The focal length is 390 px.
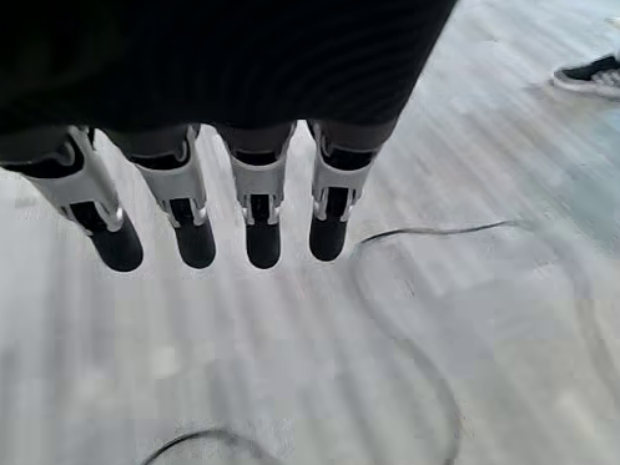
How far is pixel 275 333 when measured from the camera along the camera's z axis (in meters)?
0.610

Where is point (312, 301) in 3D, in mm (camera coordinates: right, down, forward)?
(3, 115, 647)

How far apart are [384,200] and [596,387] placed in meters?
0.461

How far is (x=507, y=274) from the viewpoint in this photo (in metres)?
0.693

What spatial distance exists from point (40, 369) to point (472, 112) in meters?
0.983

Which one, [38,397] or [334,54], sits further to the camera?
[38,397]

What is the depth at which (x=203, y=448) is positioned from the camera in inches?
20.22

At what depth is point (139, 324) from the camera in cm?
60.9

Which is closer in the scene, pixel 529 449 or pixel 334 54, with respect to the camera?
pixel 334 54

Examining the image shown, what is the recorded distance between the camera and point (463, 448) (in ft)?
1.716

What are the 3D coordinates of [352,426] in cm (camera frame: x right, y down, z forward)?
(5.9, 27.4, 53.7)

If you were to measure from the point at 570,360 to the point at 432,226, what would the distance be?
0.314m

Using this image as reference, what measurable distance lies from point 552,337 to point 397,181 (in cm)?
39.8

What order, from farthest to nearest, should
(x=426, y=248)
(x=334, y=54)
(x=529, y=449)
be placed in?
1. (x=426, y=248)
2. (x=529, y=449)
3. (x=334, y=54)

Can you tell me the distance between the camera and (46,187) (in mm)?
86

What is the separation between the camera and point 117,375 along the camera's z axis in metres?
0.563

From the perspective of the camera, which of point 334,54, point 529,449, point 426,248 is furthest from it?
point 426,248

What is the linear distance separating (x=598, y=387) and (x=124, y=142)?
2.362 ft

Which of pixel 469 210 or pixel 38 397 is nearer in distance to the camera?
pixel 38 397

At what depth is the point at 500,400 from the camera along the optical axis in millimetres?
560

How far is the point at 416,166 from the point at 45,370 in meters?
0.751

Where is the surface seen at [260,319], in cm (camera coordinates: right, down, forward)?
(-8.1, 14.1, 62.3)

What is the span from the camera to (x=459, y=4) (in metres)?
1.126
